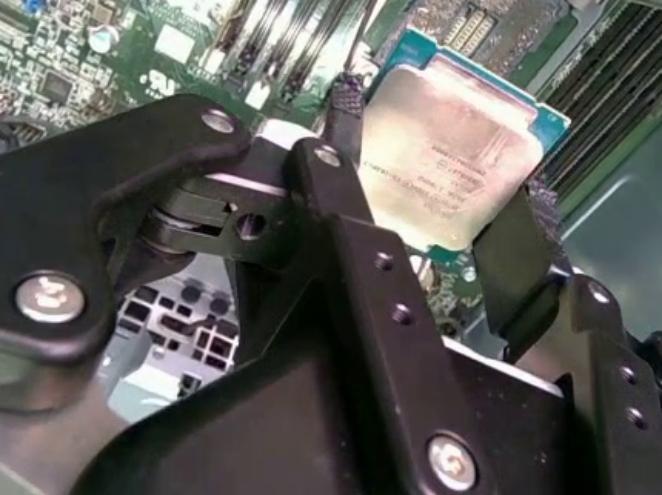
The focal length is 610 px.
* **pixel (376,406) vs pixel (239,229) nearer camera:** pixel (376,406)
* **pixel (547,477) distance to camera (mm):** 76
* **viewer distance to pixel (422,409) (mm):** 66
* **pixel (322,219) range from camera (mm):** 93
* **more remote of pixel (596,108) and pixel (388,338):** pixel (596,108)
* **est. distance pixel (422,409) to pixel (322,219) (mm):** 36
